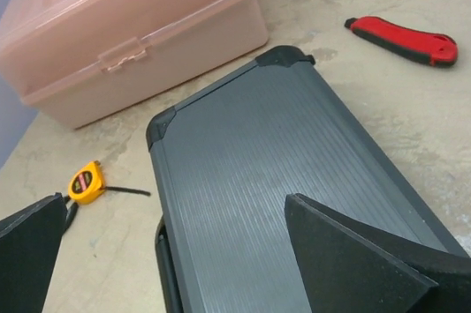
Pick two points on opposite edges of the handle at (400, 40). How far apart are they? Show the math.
Actual span ≈ 15.1 cm
Endpoints: (345, 26), (457, 55)
Span in pixels = √((457 − 345)² + (55 − 26)²) = 116 px
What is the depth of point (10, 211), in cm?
67.1
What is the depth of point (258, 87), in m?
0.422
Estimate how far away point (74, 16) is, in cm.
53.9
